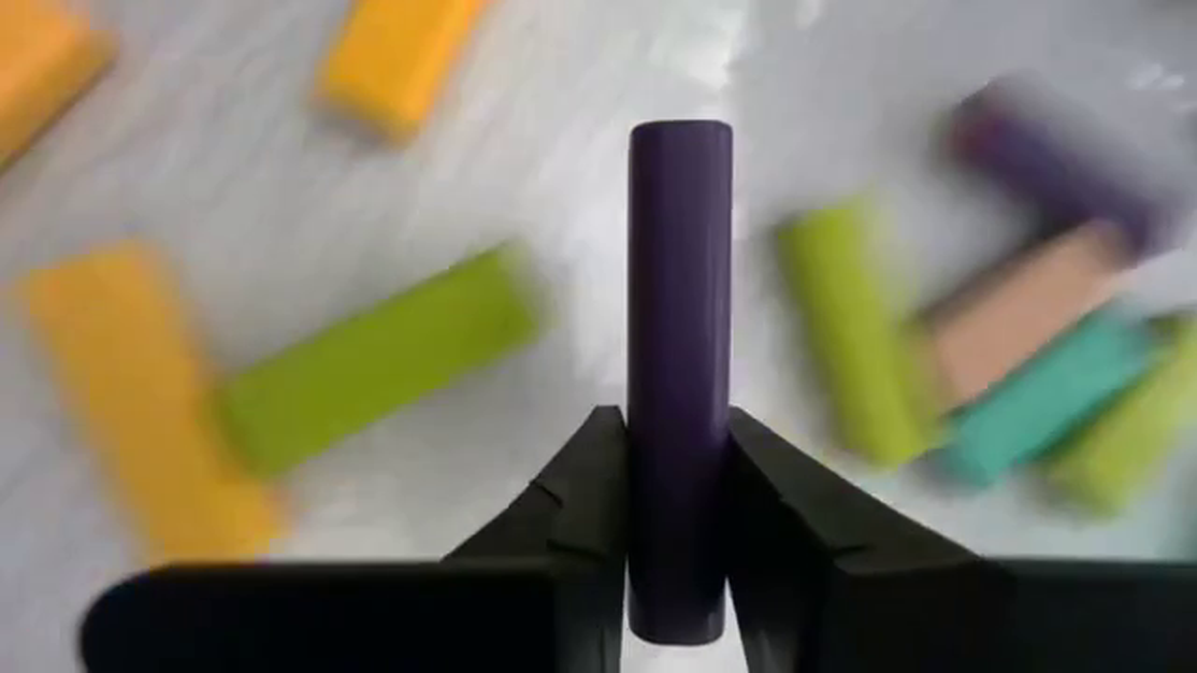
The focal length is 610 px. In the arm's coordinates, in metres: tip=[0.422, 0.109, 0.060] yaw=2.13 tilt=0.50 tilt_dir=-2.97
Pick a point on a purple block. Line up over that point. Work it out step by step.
Purple block: at (677, 301)
Spot straight below the gripper: (655, 443)
Gap right in the picture ≈ -0.005 m, ignoring height (the point only appears right of the landing spot because of the viewpoint)
Gap up in the picture ≈ 0.021 m
Picture right, in the arm's axes = (cos(yaw), sin(yaw)) = (cos(2.13), sin(2.13)) = (-0.531, 0.848)
Picture up, in the arm's axes = (-sin(yaw), cos(yaw)) = (-0.848, -0.531)
Move = gap right × picture right + gap up × picture up = -0.005 × (-0.531, 0.848) + 0.021 × (-0.848, -0.531) = (-0.015, -0.015) m
New position = tip + move = (0.422, 0.109) + (-0.015, -0.015) = (0.407, 0.094) m
Length of the move = √((-0.015)² + (-0.015)²) = 0.021 m
Lined up before moving (within 0.02 m)? 0.021 ≥ 0.02, so no
